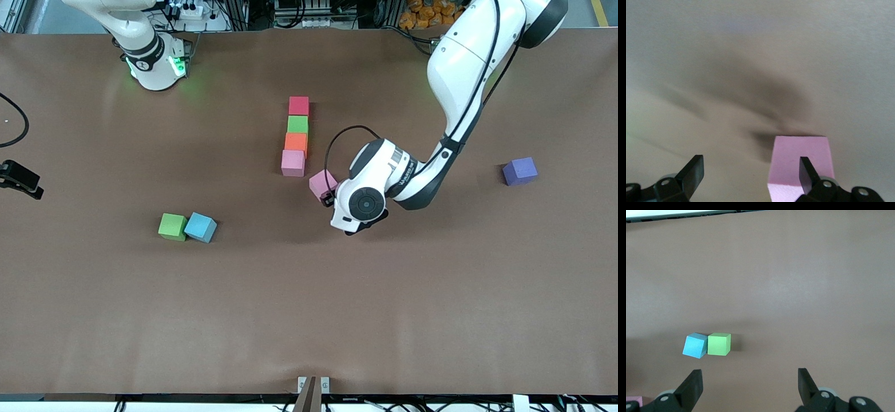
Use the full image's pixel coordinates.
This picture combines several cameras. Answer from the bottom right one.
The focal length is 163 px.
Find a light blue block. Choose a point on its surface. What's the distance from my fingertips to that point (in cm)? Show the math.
Where the fingertips would meet: at (750, 371), depth: about 16.4 cm
Light blue block: at (695, 345), depth: about 51.6 cm
Forward = object depth - fingertip depth = 51.6 - 16.4 = 35.2 cm
Right of the fingertips: about -19.9 cm
Down from the fingertips: about 5.0 cm
Straight-line distance = sqrt(forward^2 + right^2 + down^2) = sqrt(35.2^2 + (-19.9)^2 + 5.0^2) = 40.7 cm
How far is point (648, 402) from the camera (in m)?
0.59
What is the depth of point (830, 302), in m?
0.56
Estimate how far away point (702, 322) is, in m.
0.57
